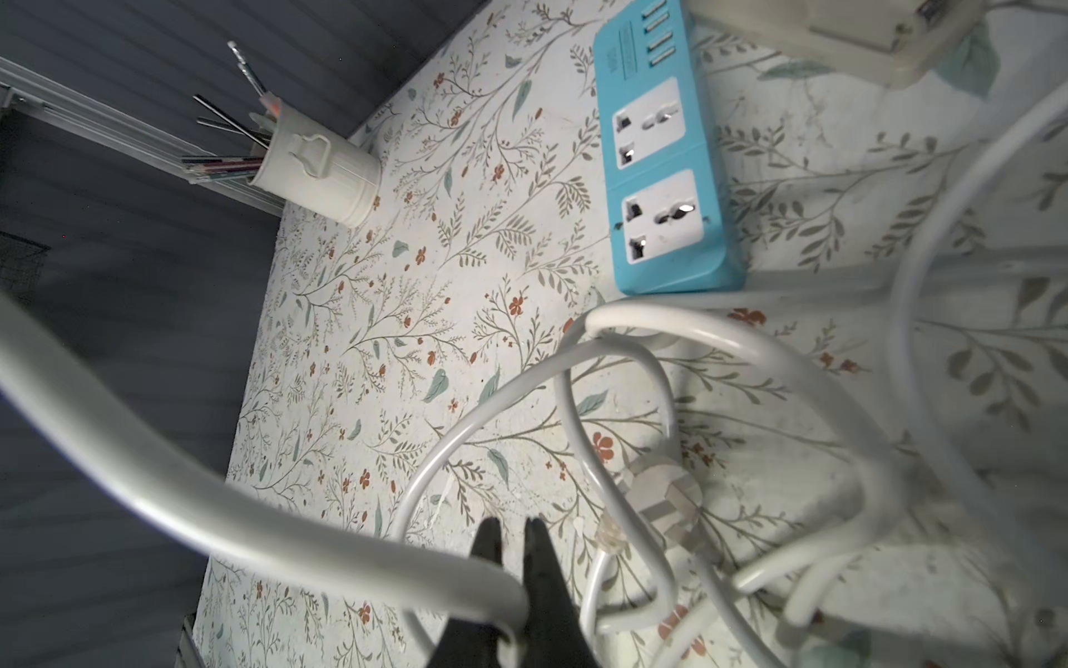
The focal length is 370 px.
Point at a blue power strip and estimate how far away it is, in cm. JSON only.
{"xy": [676, 251], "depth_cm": 16.1}
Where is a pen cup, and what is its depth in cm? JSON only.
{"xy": [317, 170], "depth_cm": 40.4}
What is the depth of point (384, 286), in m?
0.396
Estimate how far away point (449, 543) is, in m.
0.258
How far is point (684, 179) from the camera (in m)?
0.165
